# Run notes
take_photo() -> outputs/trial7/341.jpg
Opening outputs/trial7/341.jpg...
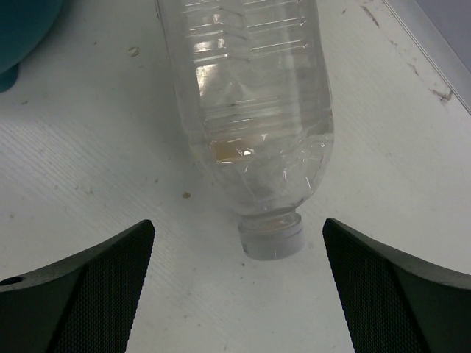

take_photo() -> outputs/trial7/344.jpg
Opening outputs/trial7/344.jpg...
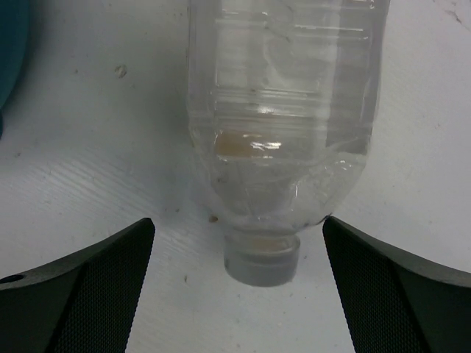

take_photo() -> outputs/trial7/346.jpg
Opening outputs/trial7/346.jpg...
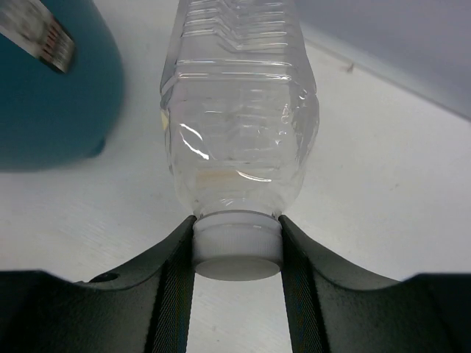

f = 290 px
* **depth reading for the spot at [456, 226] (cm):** 34.9
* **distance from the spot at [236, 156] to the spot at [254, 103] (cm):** 3.0
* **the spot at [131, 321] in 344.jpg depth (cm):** 11.9
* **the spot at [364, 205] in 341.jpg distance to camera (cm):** 23.2
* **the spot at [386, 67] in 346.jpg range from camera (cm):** 36.5
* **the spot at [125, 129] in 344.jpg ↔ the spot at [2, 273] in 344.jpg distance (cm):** 12.8
